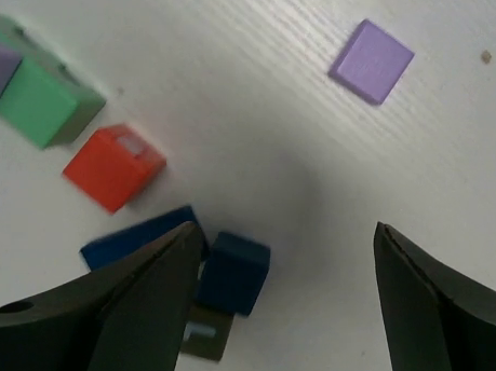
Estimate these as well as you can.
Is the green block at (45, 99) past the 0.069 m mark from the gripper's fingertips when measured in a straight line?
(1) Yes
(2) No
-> 1
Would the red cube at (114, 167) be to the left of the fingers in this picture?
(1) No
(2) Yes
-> 2
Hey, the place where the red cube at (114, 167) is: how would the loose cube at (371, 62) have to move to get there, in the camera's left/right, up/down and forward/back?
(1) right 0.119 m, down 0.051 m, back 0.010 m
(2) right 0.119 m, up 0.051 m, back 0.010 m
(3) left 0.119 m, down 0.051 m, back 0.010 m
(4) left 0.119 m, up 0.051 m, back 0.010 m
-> 3
